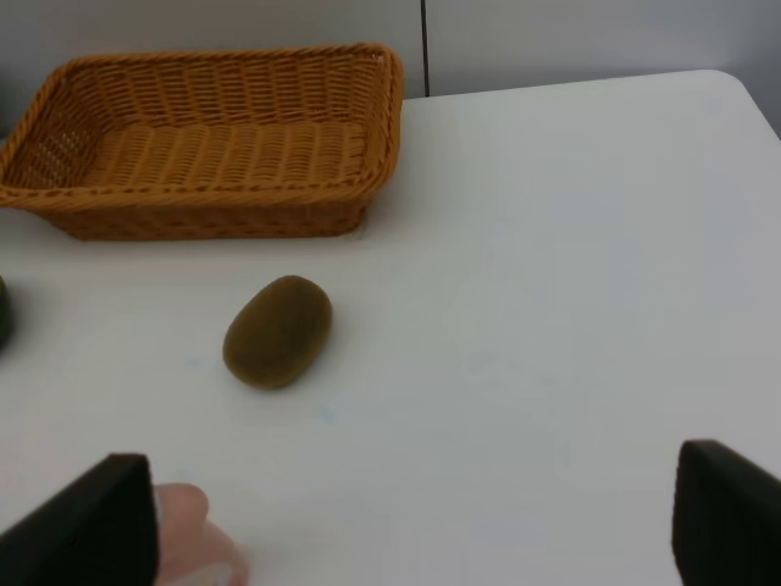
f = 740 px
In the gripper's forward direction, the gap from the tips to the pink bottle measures 17.9 cm.
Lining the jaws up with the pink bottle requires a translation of 8.8 cm to the left and 16.6 cm down.
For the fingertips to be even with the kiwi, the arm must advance 31.3 cm.
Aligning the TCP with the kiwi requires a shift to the left.
